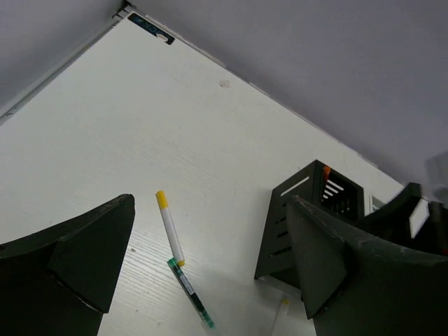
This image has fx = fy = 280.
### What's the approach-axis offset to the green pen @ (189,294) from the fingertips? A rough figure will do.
Around 3cm

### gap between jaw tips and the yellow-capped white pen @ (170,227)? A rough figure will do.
Around 30cm

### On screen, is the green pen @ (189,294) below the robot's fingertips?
Yes

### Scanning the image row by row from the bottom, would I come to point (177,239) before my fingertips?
Yes

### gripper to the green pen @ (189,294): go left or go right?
Left

